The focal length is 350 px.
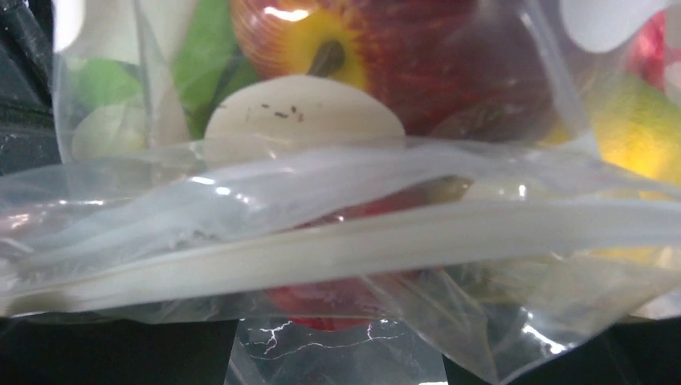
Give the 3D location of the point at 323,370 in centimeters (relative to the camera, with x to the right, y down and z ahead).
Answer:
(-1.2, 11.8, 23.5)

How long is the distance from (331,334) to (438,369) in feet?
0.229

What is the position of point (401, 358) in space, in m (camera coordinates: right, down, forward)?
(0.037, 0.102, 0.216)

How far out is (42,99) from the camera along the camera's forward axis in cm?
19.3

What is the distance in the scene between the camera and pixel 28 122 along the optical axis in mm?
199

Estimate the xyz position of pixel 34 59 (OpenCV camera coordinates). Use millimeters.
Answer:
(-163, -72, 183)

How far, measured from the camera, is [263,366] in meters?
0.246

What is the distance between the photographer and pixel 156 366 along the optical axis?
0.075 meters

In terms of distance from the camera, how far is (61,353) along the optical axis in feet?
0.166

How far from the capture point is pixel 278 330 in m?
0.227

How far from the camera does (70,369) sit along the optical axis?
0.054 meters

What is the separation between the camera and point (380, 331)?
0.210 metres

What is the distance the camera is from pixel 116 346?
2.33 inches
